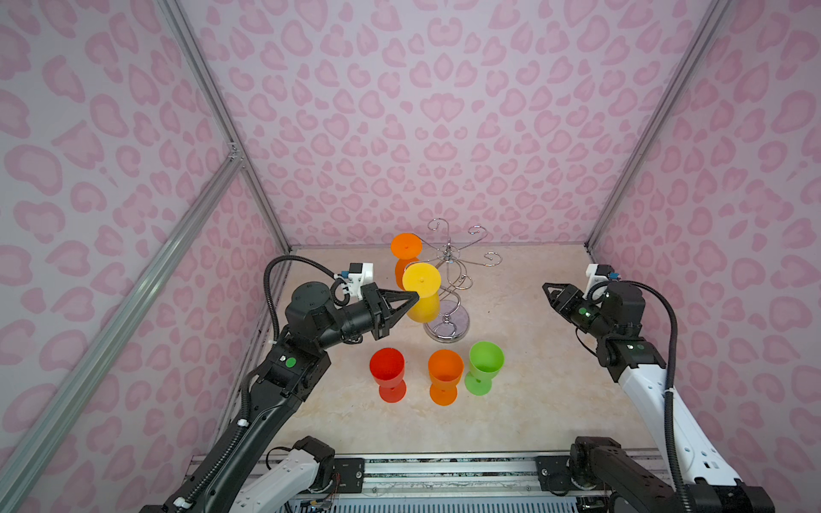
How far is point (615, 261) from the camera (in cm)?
113.4
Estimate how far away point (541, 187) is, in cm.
107.6
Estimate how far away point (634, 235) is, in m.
1.04
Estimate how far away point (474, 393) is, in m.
0.88
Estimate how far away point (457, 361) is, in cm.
76.5
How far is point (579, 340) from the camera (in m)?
0.68
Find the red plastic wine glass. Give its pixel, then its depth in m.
(388, 365), 0.788 m
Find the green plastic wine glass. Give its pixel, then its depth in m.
(486, 359), 0.824 m
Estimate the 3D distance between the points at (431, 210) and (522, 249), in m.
0.39
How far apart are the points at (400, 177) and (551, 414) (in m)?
0.83
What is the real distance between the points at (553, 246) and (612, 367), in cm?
74.6
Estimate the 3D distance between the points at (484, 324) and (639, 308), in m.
0.49
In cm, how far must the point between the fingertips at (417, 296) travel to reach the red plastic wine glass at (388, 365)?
26.6
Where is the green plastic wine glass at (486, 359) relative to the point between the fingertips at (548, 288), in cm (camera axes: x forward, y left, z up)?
3.4, 14.7, -18.4
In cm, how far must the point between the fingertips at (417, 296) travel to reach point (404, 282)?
3.8
